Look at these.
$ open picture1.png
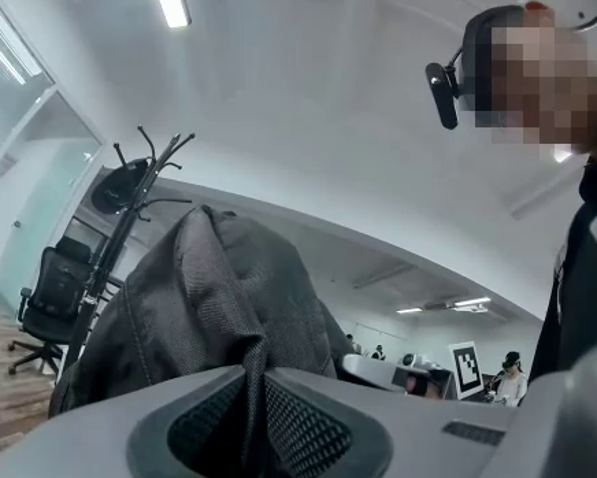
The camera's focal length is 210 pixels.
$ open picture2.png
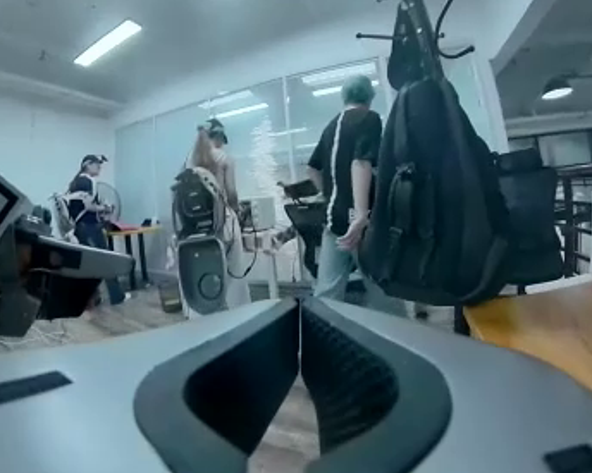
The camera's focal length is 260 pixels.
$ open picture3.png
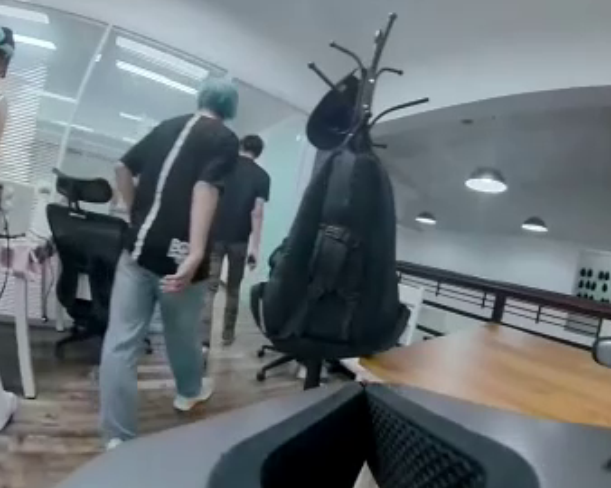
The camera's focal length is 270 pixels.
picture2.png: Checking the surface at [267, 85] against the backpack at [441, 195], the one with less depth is the backpack at [441, 195].
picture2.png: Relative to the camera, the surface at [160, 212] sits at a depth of 3.66 metres.
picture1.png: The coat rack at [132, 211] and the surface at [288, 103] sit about 2.47 metres from each other.
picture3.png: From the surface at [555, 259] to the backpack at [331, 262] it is 6.40 metres.
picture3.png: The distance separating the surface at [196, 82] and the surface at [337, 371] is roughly 2.73 metres.
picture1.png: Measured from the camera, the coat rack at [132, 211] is 0.61 metres away.
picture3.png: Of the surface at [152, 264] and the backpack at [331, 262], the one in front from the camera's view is the backpack at [331, 262].
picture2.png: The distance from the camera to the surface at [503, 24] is 1.36 metres.
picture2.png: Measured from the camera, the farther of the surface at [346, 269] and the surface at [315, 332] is the surface at [346, 269].
